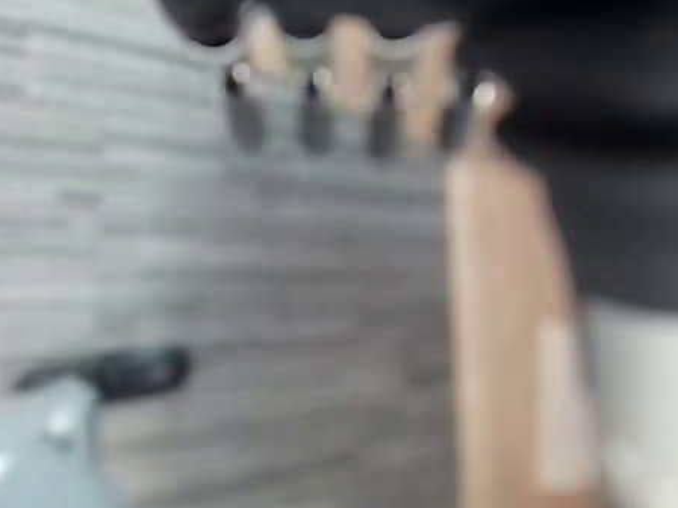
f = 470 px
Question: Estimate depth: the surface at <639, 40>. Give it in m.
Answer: about 0.062 metres

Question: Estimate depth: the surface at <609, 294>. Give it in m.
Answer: about 0.096 metres

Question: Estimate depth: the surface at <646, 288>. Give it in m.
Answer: about 0.088 metres

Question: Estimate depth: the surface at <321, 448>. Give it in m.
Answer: about 0.650 metres

